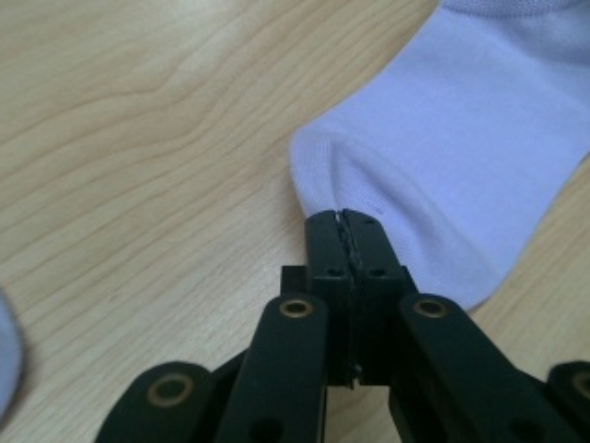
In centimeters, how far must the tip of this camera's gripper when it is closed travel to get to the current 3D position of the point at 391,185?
2.7

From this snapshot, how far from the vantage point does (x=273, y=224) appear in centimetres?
13.3

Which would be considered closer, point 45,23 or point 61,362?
point 61,362

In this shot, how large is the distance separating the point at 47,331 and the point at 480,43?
0.606 ft

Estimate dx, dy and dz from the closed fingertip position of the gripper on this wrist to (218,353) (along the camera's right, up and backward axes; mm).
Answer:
(-32, -30, -2)

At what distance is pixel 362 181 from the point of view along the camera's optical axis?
0.399ft

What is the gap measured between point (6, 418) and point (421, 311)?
0.11 m

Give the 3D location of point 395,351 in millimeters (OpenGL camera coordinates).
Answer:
(18, -24, -73)

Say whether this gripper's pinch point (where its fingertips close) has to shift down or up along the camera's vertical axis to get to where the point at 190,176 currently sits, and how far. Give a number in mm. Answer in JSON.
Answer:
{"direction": "up", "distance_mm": 23}

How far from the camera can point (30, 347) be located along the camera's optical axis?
11.3 cm

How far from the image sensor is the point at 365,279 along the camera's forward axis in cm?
7.5

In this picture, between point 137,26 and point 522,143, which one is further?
point 137,26

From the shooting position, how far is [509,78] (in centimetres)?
15.3

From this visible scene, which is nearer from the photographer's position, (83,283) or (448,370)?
(448,370)

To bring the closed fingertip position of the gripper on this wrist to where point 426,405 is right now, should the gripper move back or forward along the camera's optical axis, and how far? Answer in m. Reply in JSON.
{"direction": "back", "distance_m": 0.049}

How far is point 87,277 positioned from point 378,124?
0.11 metres

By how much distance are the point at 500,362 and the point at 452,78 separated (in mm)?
126

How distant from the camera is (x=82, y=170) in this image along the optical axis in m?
0.14

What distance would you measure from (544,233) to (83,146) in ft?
0.54

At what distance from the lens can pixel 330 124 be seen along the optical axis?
0.14 meters

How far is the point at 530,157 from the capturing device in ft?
0.45

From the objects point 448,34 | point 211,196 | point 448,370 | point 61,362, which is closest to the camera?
point 448,370

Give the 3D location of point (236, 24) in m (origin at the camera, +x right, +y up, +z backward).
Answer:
(-0.025, 0.085, -0.172)

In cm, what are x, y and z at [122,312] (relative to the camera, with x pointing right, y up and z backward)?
(-5.1, -2.7, -11.8)

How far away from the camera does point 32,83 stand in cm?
15.2

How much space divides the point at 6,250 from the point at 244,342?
8.0 cm

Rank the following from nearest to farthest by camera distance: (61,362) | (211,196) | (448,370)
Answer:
(448,370)
(61,362)
(211,196)
